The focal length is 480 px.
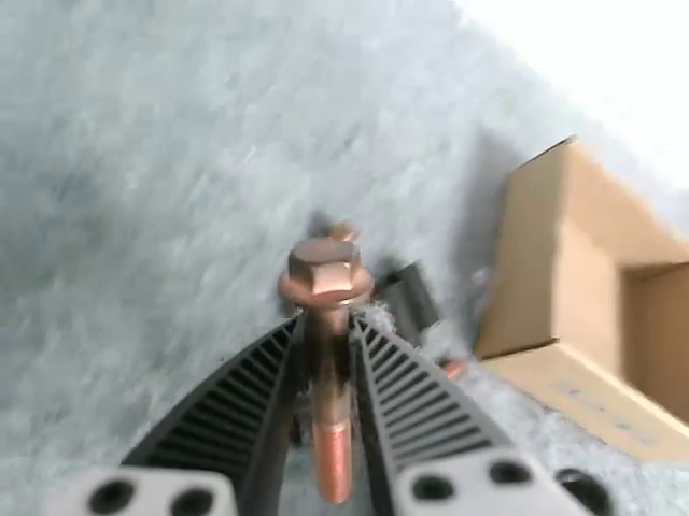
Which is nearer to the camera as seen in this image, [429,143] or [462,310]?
[462,310]

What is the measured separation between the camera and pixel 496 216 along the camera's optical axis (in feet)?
1.021

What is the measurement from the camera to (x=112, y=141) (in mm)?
191

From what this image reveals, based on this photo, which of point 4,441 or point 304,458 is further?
point 304,458

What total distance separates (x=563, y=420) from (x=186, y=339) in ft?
0.698

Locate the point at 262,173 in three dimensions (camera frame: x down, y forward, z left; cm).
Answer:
(-3.9, 22.5, 3.8)

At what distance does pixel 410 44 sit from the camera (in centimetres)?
32.2

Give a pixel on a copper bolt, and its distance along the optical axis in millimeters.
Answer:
(325, 277), 93 millimeters

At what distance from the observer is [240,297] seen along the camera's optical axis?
0.199 metres

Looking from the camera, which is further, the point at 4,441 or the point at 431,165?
the point at 431,165

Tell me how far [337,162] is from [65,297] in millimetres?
141

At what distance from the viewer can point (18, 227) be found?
164 millimetres

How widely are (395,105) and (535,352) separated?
0.531 feet

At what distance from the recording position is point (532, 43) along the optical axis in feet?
1.302

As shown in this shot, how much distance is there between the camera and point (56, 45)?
19.0cm

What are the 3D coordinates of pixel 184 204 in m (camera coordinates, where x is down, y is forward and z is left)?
(-0.022, 0.199, 0.066)

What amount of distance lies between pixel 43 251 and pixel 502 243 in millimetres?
236

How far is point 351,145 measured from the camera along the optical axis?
0.262 m
